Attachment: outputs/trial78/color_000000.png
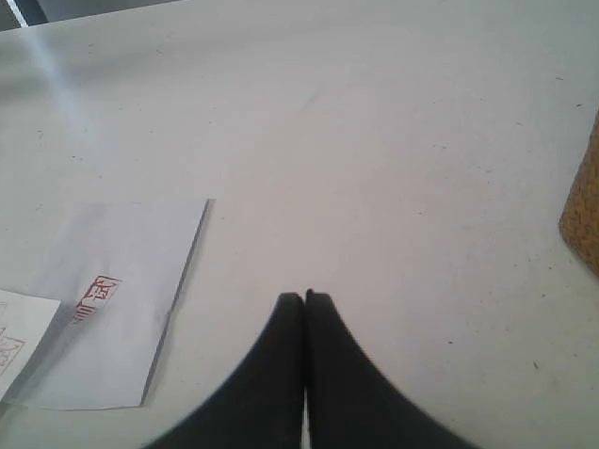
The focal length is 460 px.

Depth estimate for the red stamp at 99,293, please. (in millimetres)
306
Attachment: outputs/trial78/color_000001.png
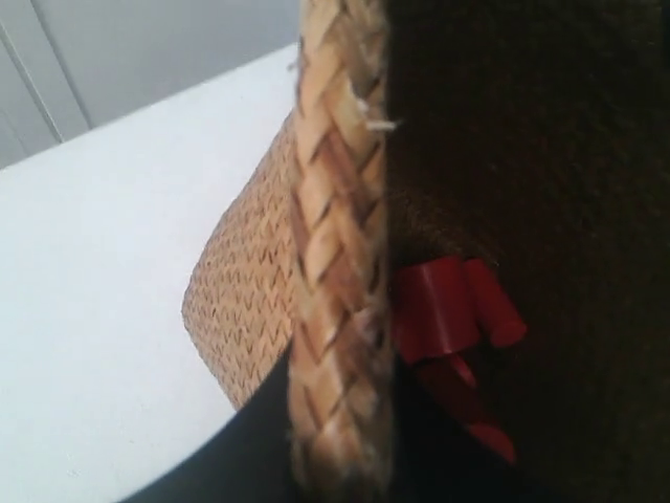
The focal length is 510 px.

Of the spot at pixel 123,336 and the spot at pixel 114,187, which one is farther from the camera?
spot at pixel 114,187
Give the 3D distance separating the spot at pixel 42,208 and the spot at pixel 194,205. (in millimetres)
157
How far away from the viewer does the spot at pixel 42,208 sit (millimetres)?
536
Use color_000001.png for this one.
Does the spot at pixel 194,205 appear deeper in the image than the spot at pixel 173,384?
yes
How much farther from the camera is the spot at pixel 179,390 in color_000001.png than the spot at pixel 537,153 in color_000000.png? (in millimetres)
60
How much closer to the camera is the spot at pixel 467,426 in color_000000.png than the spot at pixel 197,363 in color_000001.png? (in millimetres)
196
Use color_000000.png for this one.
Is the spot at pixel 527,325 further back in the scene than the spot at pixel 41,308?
no
